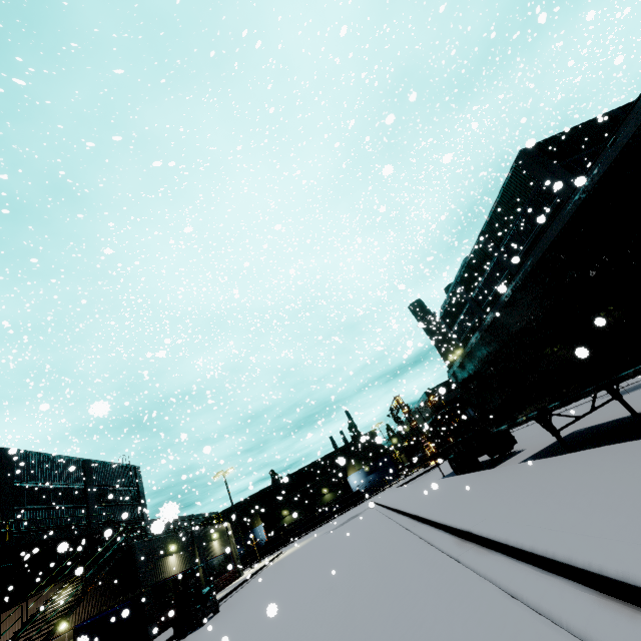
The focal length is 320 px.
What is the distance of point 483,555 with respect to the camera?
446 centimetres

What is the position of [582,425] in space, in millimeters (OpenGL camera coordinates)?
(10017, -4003, -12258)

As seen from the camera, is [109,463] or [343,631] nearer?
[343,631]

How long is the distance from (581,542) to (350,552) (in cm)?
1101

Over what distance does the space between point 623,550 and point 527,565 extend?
1.48 m

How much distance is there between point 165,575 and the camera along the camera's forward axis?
69.4 ft

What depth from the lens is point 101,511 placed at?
2941cm

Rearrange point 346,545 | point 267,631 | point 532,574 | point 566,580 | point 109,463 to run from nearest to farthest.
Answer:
point 566,580 → point 532,574 → point 267,631 → point 346,545 → point 109,463

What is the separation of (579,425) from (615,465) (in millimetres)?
10469

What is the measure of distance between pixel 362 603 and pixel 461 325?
3888cm

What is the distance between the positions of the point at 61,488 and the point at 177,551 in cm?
1179

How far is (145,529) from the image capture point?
33.8 m

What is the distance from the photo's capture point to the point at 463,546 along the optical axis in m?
5.31

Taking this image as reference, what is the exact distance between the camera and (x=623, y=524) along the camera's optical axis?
2844 millimetres

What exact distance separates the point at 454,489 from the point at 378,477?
6277 centimetres

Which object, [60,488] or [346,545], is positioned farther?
[60,488]

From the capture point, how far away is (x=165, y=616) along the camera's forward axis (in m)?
19.5

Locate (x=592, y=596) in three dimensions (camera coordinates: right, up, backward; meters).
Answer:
(2.12, -2.15, -2.50)

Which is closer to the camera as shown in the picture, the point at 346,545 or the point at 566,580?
the point at 566,580

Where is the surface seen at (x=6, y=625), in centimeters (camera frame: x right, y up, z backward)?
(-1785, -1734, -1822)

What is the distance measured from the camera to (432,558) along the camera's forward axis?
5871 millimetres

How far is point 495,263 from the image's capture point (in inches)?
1189

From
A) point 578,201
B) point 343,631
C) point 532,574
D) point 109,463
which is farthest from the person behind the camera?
point 109,463
